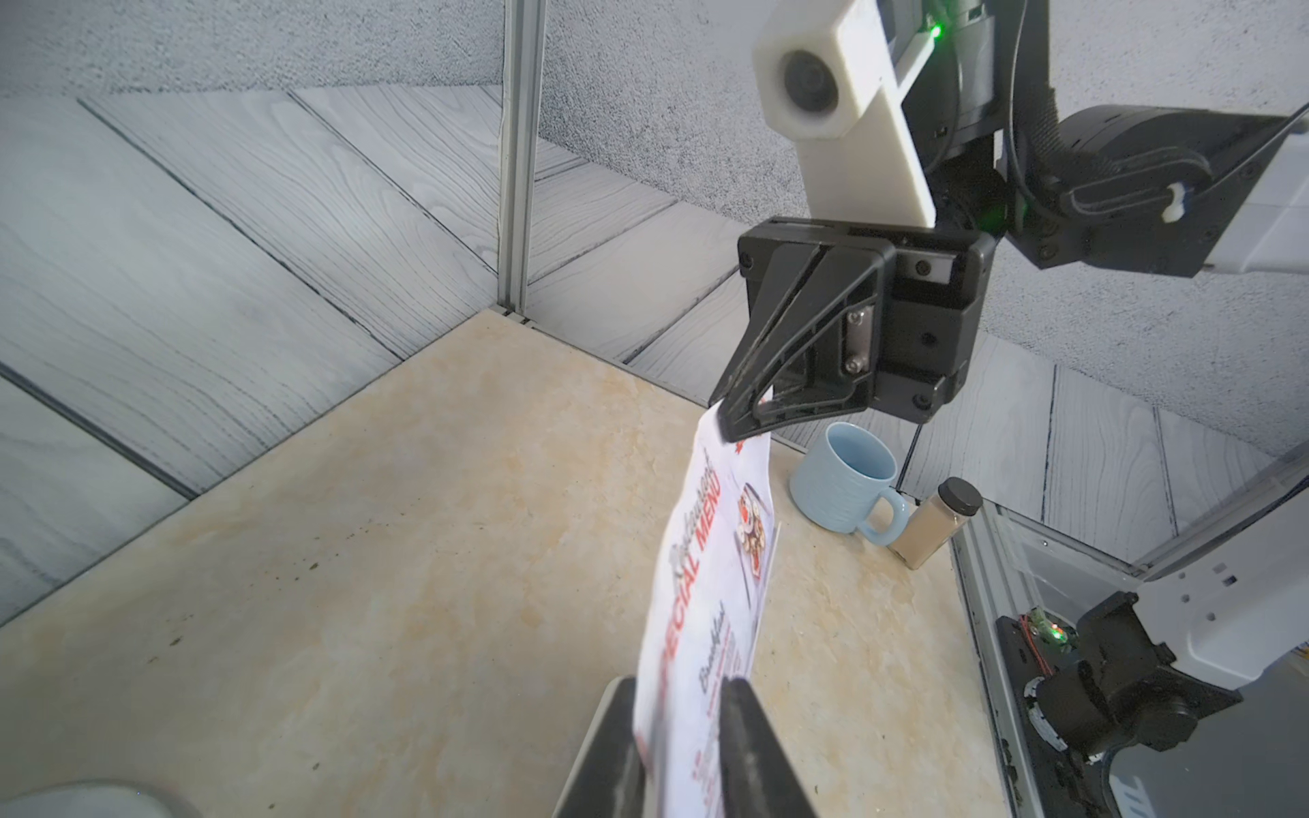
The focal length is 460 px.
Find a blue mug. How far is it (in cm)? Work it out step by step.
Position in the image: (847, 470)
Opposite edges: (828, 529), (886, 446)
Size in the image = sqrt((886 - 828)**2 + (529 - 446)**2) = 101 px
True size ~ 11.7 cm
Distance from the camera = focal length * true size / size in the image = 460 * 11.7 / 101 = 53.3 cm
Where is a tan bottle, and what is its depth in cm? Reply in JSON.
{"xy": [952, 506], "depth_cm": 48.2}
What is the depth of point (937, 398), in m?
0.174
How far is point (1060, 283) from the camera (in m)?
0.513
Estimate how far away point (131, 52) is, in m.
0.255
